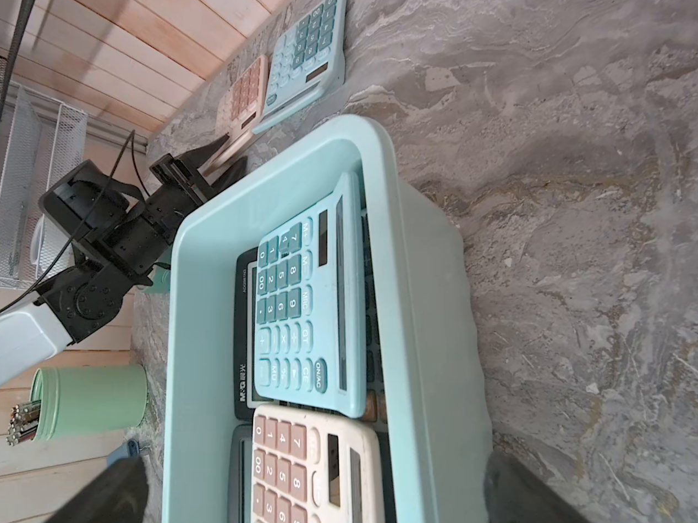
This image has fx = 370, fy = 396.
- Sideways adjustment for the pale teal storage box at pixel column 199, row 398? Measure in cm. A rough figure will do.
= 9 left
- State the up/down offset of the teal calculator at pixel column 308, row 40 from the gripper's pointing line in the end effector's frame. Measure in cm. A rough figure will do.
= 12 up
- Would you need to slide right to line up with the teal calculator at pixel column 308, row 40?
= No
